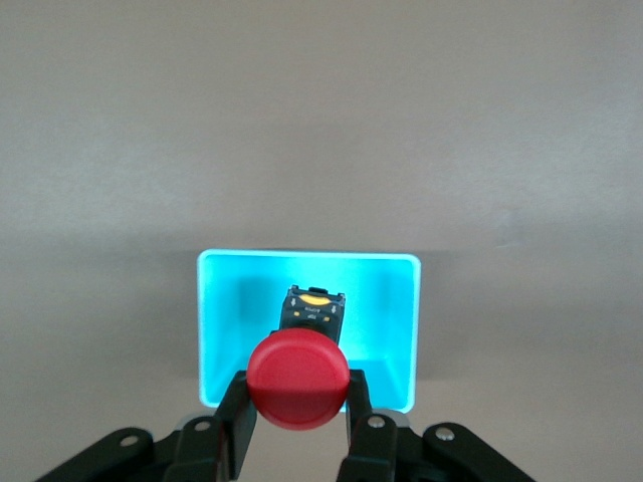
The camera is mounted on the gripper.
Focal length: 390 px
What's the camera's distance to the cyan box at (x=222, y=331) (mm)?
approximately 290 mm
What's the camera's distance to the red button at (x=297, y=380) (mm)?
approximately 139 mm
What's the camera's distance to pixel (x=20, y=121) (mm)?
approximately 314 mm
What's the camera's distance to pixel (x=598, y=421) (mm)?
approximately 329 mm
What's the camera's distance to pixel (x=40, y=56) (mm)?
approximately 309 mm
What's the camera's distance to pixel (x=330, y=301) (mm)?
approximately 180 mm
